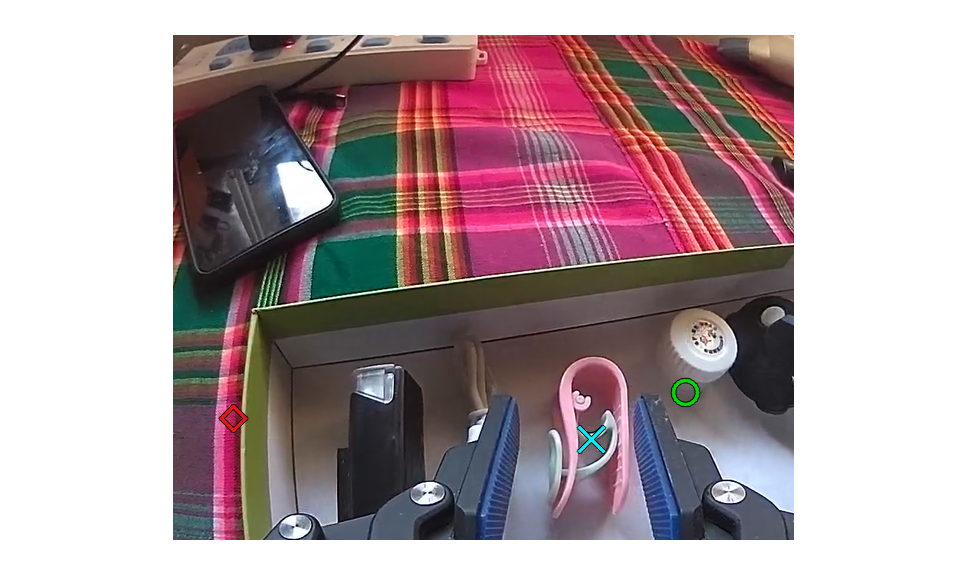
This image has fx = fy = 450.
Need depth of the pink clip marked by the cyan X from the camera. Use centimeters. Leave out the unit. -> 12.3
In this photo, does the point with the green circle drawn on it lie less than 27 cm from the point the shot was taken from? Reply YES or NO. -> YES
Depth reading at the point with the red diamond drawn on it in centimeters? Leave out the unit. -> 13.9
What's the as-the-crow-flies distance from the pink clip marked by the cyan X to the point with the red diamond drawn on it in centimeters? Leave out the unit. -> 12.4
